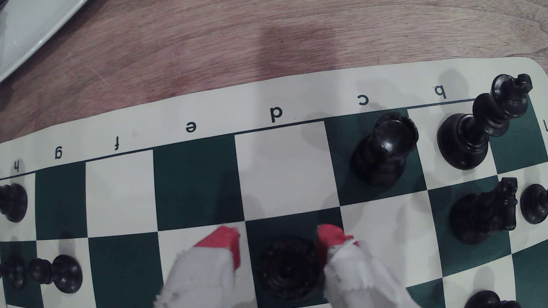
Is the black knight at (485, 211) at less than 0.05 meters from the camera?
no
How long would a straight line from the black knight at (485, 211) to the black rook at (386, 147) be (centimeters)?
around 4.5 centimeters
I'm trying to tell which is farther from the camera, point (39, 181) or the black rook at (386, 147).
point (39, 181)
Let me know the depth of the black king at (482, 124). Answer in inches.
around 4.6 inches
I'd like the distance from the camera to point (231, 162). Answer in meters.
around 0.155 meters
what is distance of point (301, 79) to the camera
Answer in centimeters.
around 16.4 centimeters
